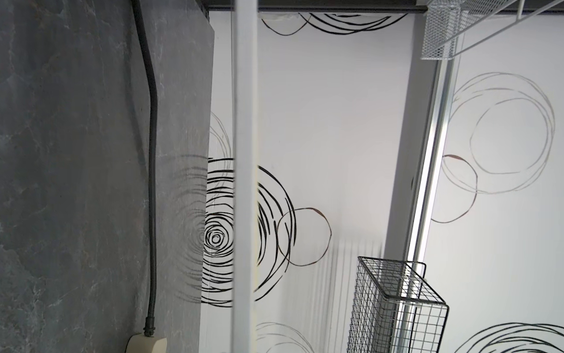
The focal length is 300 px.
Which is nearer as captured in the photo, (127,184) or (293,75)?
(127,184)

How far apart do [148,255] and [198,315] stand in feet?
1.06

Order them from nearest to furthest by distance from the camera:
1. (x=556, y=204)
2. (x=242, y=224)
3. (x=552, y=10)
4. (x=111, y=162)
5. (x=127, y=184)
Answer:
(x=242, y=224) → (x=111, y=162) → (x=127, y=184) → (x=552, y=10) → (x=556, y=204)

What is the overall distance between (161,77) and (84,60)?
0.443 feet

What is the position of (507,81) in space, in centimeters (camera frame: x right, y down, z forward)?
(39.0, -15.3, 59.7)

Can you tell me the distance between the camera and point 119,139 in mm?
240

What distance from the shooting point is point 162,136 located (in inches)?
13.23

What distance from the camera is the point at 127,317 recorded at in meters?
0.28

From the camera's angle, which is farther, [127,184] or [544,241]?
[544,241]

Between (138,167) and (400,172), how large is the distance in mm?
505

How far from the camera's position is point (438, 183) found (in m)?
0.61

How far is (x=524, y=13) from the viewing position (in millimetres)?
571

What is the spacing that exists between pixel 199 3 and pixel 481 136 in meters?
0.54

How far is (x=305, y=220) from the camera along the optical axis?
0.63 metres

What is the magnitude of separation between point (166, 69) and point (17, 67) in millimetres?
201

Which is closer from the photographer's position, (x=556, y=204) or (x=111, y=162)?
(x=111, y=162)

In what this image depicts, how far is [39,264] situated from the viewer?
0.16 m

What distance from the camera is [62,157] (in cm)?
17.3

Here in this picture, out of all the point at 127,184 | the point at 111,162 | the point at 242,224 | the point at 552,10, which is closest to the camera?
the point at 242,224

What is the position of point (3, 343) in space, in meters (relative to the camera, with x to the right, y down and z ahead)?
(-0.151, 0.085, 0.135)

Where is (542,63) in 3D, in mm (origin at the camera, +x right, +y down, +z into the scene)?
(442, -180, 595)

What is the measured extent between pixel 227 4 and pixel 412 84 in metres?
0.37

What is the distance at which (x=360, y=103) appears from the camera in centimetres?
61.3
